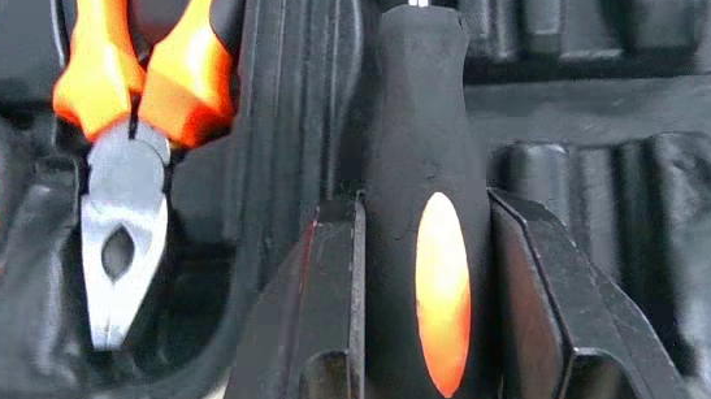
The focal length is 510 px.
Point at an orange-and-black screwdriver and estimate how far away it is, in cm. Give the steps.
Location: (426, 256)
Edge pixels: (368, 173), (484, 173)
Size in pixels = 484 - 368 = 116 px
Actual size: about 1.9 cm
Distance from the camera = focal length * actual size / size in pixels = 510 * 1.9 / 116 = 8.4 cm
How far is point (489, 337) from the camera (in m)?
0.08
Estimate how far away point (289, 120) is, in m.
0.10
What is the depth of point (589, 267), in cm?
6.9
